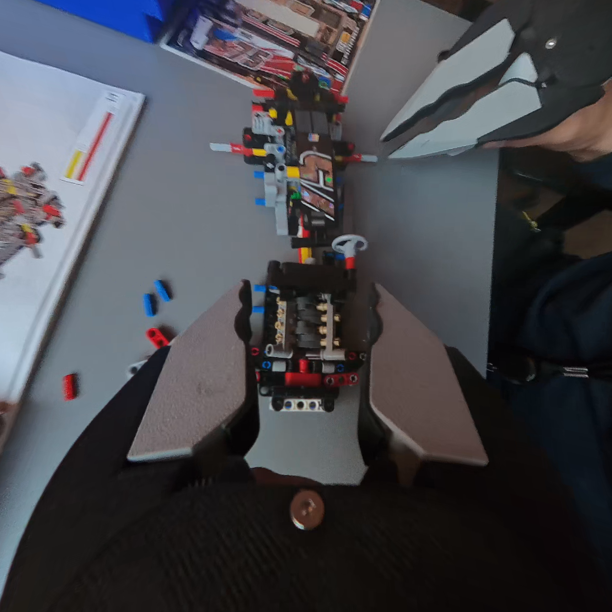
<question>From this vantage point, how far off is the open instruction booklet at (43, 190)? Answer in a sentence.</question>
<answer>The open instruction booklet at (43, 190) appears at a camera distance of 0.204m.</answer>
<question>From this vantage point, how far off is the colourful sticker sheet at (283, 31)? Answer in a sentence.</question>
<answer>The colourful sticker sheet at (283, 31) appears at a camera distance of 0.281m.</answer>
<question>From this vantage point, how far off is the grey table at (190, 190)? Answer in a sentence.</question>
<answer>The grey table at (190, 190) appears at a camera distance of 0.227m.</answer>
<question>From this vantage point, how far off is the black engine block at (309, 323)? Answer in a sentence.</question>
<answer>The black engine block at (309, 323) appears at a camera distance of 0.183m.</answer>
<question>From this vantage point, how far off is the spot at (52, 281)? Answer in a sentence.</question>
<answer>The spot at (52, 281) appears at a camera distance of 0.191m.</answer>
